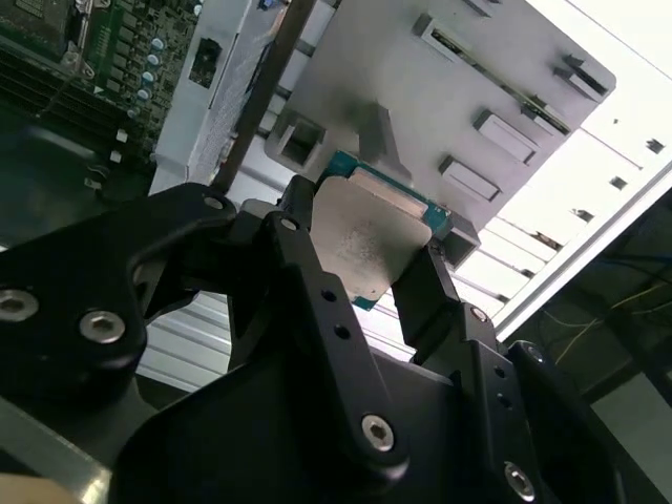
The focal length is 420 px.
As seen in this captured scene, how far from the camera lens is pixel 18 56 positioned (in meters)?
0.317

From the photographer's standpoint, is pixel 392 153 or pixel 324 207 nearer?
pixel 324 207

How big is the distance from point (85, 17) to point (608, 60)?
398 millimetres

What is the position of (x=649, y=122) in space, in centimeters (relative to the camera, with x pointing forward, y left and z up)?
(35.0, -26.9, 10.9)

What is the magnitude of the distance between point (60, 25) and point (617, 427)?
6.893ft

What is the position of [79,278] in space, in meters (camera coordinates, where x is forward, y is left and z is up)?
(0.066, 0.041, -0.005)

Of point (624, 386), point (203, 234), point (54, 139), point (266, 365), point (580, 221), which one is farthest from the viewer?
point (624, 386)

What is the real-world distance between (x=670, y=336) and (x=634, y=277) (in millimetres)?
373

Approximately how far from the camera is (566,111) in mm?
339

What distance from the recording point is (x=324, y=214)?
13.9 centimetres

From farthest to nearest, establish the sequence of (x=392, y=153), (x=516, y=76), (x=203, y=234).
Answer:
(x=516, y=76), (x=392, y=153), (x=203, y=234)

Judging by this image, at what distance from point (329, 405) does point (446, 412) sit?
0.032m

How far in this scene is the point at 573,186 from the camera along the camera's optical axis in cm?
38.3

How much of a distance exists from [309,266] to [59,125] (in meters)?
0.355

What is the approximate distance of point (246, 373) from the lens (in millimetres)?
71

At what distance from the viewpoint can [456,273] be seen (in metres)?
0.440

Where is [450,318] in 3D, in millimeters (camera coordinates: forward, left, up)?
(121, -34, -20)

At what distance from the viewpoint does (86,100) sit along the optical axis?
1.094ft

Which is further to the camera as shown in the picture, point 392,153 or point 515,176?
point 515,176

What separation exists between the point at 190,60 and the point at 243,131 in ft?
0.551

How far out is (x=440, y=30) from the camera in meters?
0.290

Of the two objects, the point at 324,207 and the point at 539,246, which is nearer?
the point at 324,207

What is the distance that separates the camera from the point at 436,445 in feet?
0.242
